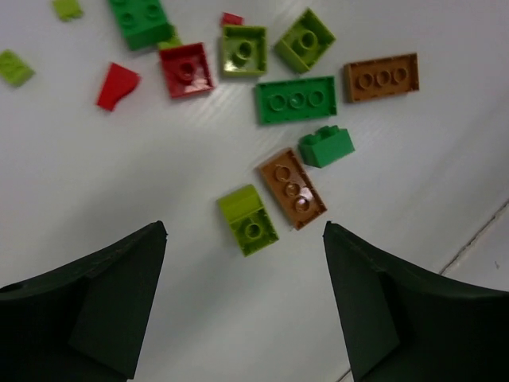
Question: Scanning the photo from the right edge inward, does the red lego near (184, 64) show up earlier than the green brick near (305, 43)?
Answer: No.

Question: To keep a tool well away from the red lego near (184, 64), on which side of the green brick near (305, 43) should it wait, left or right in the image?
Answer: Right.

